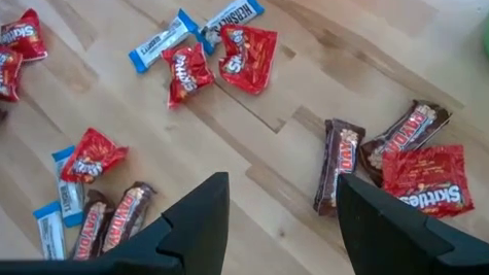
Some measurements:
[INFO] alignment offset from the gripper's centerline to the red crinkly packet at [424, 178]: 14.8 centimeters right, 9.7 centimeters down
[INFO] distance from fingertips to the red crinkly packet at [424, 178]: 26.1 centimeters
